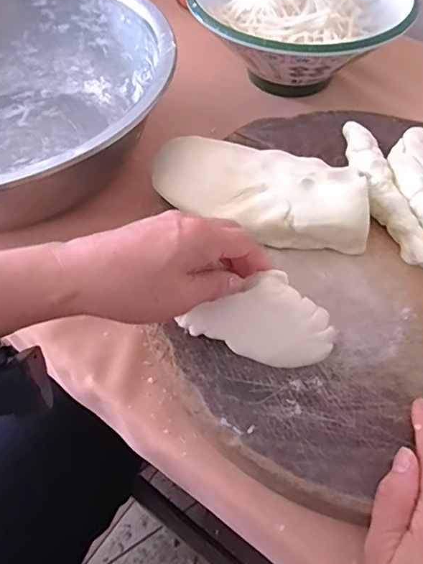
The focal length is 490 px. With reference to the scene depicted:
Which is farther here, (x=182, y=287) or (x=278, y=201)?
(x=278, y=201)

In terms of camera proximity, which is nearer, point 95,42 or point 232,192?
point 232,192

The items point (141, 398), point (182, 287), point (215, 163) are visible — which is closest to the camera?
point (182, 287)

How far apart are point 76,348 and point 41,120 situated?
0.962 feet

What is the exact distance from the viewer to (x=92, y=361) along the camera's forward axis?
14.50 inches

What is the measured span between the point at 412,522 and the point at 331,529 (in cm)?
6.6

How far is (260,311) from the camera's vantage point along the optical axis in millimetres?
315

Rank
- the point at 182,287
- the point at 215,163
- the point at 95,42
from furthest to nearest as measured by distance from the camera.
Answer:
the point at 95,42 → the point at 215,163 → the point at 182,287

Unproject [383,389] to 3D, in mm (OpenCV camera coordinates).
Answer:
(111, 69, 314)

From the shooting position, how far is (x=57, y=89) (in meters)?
0.567

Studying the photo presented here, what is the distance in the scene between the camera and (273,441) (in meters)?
0.295

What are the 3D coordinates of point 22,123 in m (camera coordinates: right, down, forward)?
(-0.209, -0.176, 0.533)

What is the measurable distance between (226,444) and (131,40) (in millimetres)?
415

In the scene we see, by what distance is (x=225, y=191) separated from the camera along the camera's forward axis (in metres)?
0.379

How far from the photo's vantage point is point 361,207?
35.5 centimetres

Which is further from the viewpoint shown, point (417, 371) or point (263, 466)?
point (417, 371)

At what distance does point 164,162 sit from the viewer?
0.414 meters

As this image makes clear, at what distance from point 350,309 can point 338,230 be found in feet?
0.194

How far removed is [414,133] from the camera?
0.435 meters

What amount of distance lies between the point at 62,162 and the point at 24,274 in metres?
0.125

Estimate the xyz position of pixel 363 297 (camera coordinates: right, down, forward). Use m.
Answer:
(0.110, 0.011, 0.353)

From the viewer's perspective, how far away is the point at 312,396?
1.020ft

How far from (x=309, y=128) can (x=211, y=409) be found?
29.4cm
